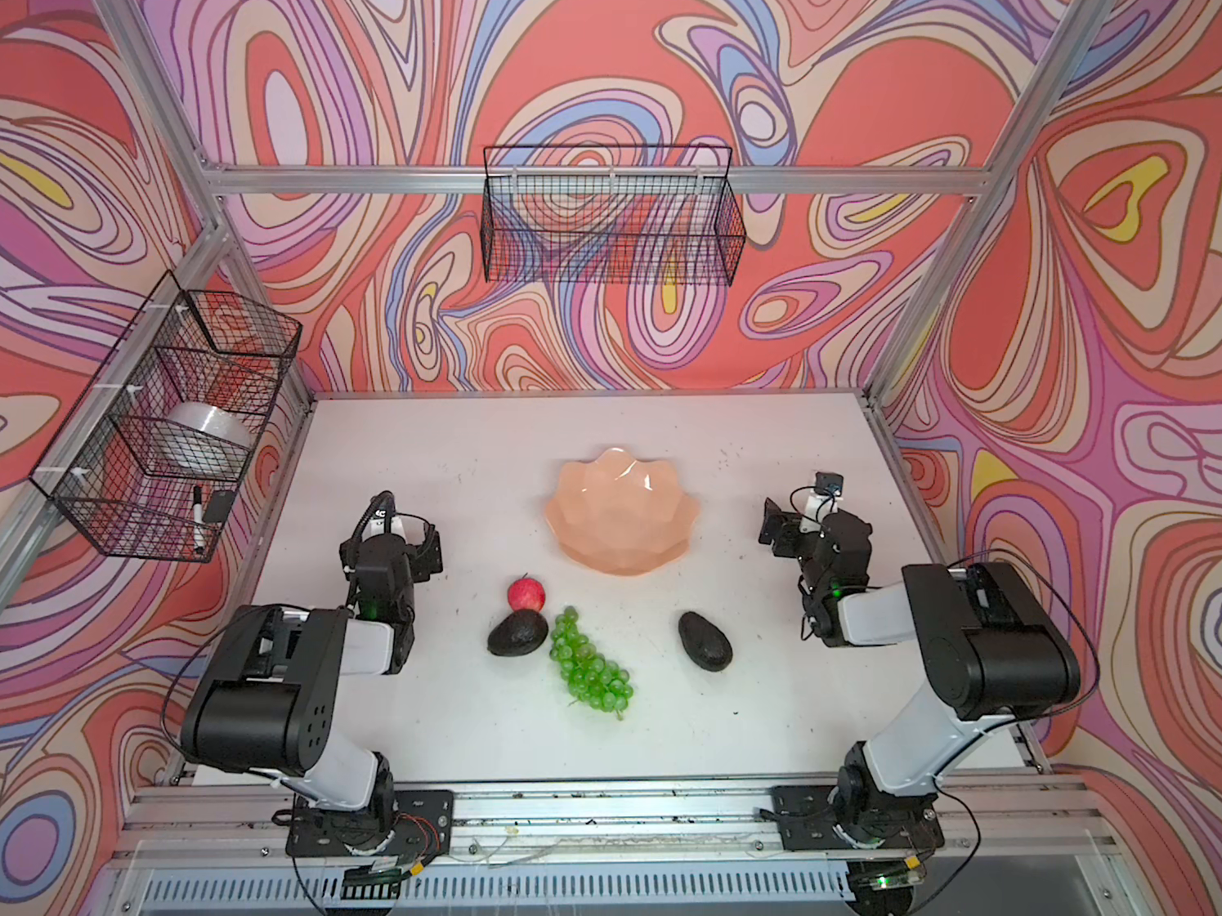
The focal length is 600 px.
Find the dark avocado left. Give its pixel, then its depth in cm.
(519, 632), 85.4 cm
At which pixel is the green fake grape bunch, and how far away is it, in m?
(602, 684), 0.822 m
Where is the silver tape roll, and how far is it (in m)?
(233, 429), 0.753 m
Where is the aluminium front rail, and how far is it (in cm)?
(975, 827), 66.9 cm
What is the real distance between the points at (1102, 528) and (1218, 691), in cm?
20.1
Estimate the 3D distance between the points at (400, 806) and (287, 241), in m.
0.876
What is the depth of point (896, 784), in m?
0.624
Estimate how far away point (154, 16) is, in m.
0.761
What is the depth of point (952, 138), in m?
0.907
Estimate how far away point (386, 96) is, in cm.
85.5
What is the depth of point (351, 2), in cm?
76.9
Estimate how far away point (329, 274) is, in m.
1.060
